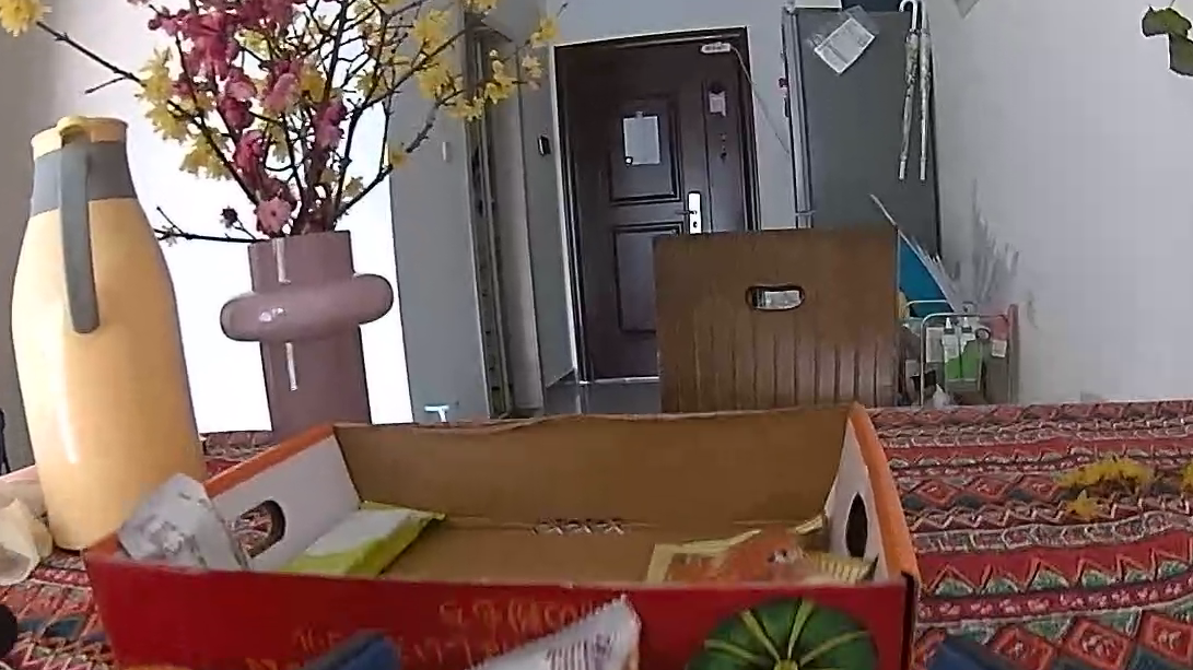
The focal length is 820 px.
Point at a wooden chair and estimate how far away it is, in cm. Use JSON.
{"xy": [775, 318], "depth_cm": 125.0}
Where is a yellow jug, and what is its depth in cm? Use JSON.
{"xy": [97, 362], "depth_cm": 44.9}
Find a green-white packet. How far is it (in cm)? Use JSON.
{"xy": [365, 542], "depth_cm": 41.1}
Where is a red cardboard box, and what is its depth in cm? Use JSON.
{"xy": [491, 630], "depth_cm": 24.3}
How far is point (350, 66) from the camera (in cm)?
58.0
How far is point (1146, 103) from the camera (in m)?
1.05
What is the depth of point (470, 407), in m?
3.47
